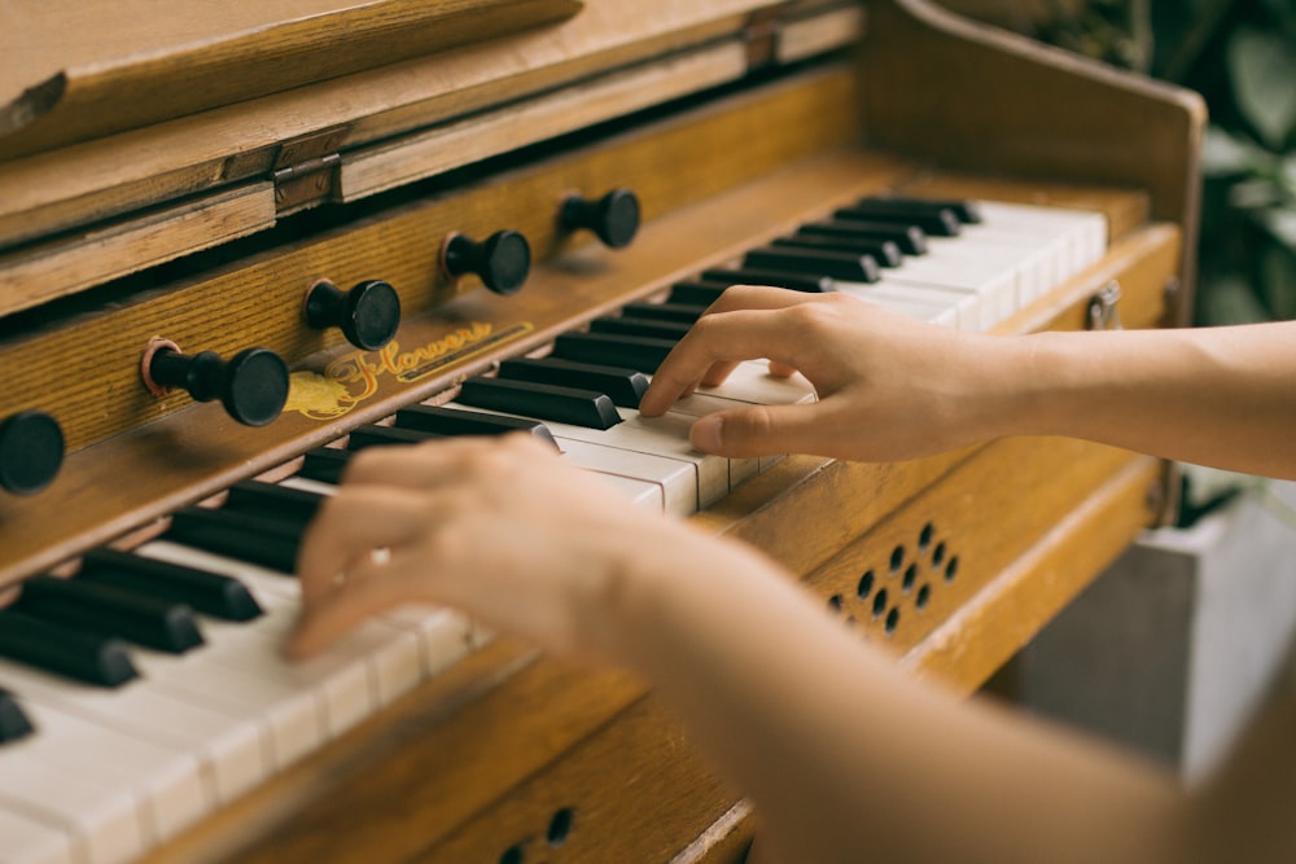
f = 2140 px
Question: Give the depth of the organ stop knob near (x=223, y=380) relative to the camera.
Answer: approx. 940 millimetres

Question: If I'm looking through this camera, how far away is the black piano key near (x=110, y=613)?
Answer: approx. 826 millimetres

